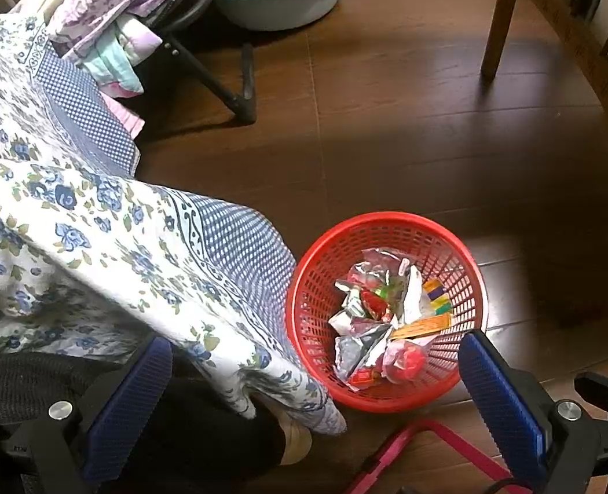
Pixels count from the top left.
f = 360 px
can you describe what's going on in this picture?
the camera looks down at a brown floor where a round plastic basket holds crumpled wrappers and other scraps. patterned fabric hangs down on the left beside what looks like someone's leg and foot in dark clothing. two gripper fingers with blue pads reach in from the bottom corners.
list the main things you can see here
basket of wrappers, floral fabric, gripper fingers, pink strap, folded clothes, wooden floor
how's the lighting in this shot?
fairly dim and uneven, with shadows on the floor
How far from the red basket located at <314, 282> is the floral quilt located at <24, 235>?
~13.1 in
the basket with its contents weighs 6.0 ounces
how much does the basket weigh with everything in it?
6.0 ounces
